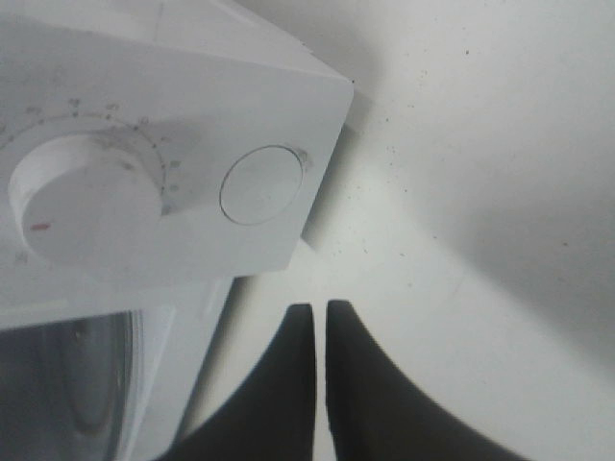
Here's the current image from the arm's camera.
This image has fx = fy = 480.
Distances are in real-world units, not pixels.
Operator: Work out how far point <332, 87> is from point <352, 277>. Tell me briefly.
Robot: Around 80 mm, point to point.
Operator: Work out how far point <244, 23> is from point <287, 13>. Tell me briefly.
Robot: Around 35 mm, point to point.
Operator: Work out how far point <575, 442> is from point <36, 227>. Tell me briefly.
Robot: Around 157 mm, point to point.
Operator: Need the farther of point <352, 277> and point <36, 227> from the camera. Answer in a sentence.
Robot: It would be point <352, 277>.
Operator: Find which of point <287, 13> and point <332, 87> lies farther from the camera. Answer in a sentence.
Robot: My answer is point <287, 13>.
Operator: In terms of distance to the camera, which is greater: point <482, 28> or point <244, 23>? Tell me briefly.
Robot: Point <244, 23>.
